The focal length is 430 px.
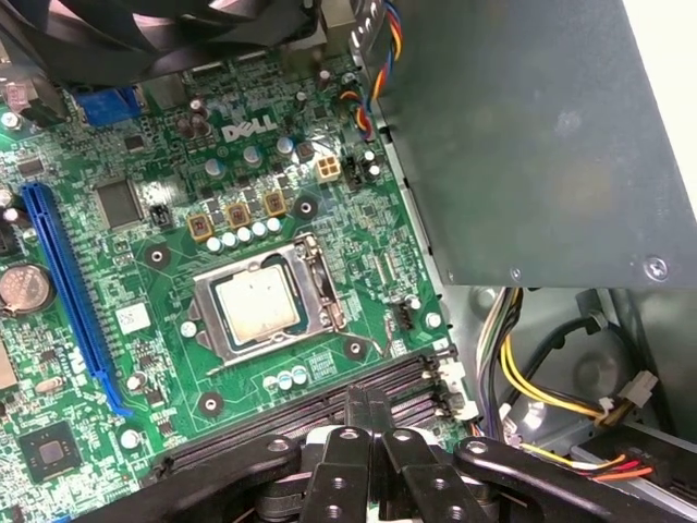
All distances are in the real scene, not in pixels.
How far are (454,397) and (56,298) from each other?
7.55 inches

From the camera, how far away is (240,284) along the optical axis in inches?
8.08

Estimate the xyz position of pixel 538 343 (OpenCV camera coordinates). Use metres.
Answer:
(0.111, 0.043, 0.248)

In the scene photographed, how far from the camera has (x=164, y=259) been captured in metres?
0.206

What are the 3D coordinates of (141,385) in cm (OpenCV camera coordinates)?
(-9.6, 5.4, 20.0)

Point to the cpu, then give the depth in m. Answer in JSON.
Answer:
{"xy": [258, 306], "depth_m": 0.206}

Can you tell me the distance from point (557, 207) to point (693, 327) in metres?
0.145

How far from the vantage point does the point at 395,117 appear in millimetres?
221

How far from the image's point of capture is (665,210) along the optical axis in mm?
95

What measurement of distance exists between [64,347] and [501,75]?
212 mm

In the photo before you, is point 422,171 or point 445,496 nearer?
point 445,496

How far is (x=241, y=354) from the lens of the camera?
205mm

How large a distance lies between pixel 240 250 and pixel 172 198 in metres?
0.040

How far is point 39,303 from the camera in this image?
0.622ft

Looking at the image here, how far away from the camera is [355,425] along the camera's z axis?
13.1 cm

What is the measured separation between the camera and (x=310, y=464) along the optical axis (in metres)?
0.105

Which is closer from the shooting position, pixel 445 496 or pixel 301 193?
pixel 445 496

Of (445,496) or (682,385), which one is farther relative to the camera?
(682,385)
